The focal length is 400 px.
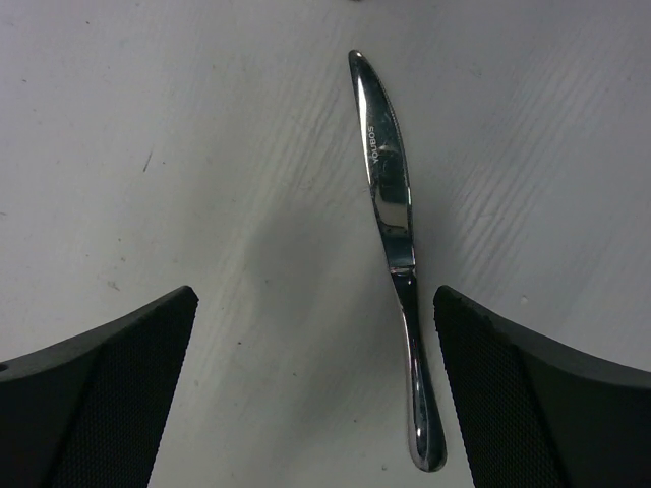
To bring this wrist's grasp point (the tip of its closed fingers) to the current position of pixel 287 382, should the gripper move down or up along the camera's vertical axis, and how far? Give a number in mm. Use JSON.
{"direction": "down", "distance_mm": 41}

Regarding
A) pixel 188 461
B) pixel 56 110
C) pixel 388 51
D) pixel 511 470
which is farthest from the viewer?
pixel 188 461

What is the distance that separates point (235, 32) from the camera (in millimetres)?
166

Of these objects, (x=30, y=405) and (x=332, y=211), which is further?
(x=332, y=211)

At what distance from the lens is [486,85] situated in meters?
0.16

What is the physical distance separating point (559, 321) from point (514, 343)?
0.318 ft

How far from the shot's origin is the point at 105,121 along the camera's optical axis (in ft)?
0.59

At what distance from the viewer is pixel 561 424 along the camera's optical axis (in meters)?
0.07

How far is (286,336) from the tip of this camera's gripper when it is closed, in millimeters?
44

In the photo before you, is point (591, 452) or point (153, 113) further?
point (153, 113)

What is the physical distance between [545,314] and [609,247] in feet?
0.12

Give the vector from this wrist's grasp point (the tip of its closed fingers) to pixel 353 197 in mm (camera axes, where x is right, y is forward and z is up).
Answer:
(17, 23, 46)

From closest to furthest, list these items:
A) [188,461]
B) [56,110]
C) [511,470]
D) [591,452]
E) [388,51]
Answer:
1. [591,452]
2. [511,470]
3. [388,51]
4. [56,110]
5. [188,461]

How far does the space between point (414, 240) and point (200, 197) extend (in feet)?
0.32

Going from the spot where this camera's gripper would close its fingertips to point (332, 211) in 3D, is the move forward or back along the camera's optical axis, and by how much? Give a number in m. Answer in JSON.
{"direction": "forward", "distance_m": 0.025}

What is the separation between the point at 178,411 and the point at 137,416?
0.11 metres

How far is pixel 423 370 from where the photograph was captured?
17.9 centimetres

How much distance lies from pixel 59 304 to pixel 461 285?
0.20 meters

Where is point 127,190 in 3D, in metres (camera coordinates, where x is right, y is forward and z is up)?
(-0.095, 0.184, 0.026)

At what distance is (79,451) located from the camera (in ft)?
0.27

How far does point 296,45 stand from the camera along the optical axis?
16.3cm

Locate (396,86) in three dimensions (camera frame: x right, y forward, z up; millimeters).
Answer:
(26, 161, 65)

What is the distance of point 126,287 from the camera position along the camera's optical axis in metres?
0.19

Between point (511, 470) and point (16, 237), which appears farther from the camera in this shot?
point (16, 237)

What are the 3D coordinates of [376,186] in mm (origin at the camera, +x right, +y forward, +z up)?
(19, 168, 26)

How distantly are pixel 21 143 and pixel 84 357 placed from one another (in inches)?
6.22

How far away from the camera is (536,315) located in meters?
0.17
